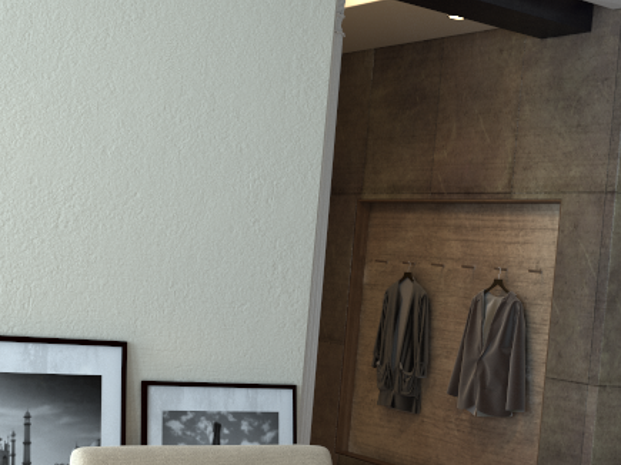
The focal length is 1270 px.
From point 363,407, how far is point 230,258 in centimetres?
332

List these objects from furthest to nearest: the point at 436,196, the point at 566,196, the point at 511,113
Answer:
the point at 436,196, the point at 511,113, the point at 566,196

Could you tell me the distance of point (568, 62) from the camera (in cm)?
683

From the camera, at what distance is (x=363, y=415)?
835 centimetres

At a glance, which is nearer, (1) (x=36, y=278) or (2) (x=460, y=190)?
(1) (x=36, y=278)

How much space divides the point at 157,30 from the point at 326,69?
2.55ft

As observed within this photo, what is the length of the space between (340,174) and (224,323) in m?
3.53

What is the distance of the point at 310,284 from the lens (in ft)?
18.0

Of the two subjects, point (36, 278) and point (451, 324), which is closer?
point (36, 278)

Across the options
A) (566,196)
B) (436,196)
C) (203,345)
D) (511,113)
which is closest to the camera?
(203,345)

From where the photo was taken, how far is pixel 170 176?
5131mm

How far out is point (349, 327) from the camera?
27.7 feet

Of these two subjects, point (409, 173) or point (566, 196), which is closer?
point (566, 196)

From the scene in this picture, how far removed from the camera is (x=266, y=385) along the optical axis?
17.5 feet

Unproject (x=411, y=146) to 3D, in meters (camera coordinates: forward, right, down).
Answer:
(8.00, 0.64, -0.54)

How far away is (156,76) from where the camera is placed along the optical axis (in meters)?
5.09

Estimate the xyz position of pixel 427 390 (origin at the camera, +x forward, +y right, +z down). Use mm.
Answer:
(7785, 721, 976)

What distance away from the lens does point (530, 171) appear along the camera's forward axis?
23.0 feet

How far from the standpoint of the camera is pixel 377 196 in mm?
8266

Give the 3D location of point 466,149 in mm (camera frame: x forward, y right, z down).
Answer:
(7529, 926, -499)

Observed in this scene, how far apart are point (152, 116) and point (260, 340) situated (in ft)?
3.35

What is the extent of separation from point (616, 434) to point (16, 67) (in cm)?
353

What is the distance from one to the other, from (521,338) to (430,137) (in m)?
1.52
